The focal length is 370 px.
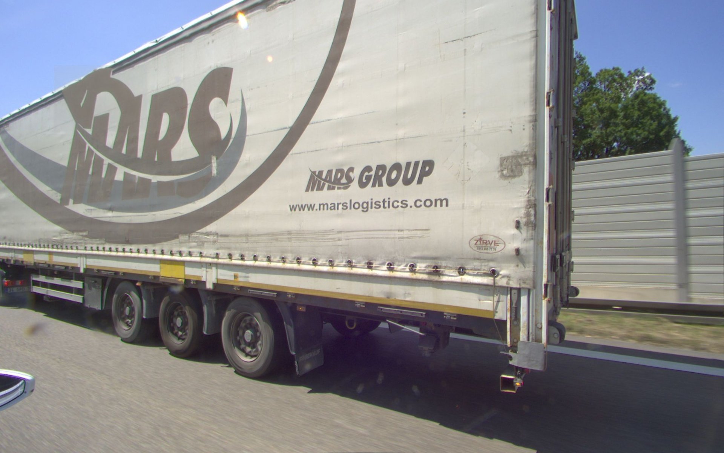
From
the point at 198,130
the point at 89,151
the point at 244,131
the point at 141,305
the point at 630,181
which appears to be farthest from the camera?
the point at 630,181

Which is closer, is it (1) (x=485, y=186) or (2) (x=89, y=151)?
(1) (x=485, y=186)

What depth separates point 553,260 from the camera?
238 centimetres

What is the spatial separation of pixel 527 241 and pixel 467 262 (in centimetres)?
42

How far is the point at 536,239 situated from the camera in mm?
2430

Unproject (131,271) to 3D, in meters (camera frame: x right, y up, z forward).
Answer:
(-3.29, -0.52, 5.27)

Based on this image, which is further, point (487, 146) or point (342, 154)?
point (342, 154)

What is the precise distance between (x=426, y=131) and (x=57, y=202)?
7.03 metres

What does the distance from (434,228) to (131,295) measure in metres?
4.65

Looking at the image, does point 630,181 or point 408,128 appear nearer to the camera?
point 408,128

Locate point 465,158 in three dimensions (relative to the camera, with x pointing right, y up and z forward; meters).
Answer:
(0.74, 0.52, 2.67)

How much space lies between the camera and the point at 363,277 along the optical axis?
313 cm

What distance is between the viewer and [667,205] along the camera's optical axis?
7.01 meters

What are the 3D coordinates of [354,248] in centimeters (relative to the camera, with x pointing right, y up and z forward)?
(-7, -12, 318)

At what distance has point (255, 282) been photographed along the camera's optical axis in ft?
12.7

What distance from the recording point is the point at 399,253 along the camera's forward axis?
2.94 metres

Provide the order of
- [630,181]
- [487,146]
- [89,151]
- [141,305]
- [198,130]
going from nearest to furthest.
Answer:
[487,146] → [198,130] → [141,305] → [89,151] → [630,181]

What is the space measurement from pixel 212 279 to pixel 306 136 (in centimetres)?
198

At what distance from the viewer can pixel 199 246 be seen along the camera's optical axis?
4.35 metres

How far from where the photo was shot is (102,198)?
5.67 metres

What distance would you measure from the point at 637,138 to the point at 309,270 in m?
29.4

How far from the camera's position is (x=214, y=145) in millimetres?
4213

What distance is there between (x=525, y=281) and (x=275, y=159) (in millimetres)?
2501
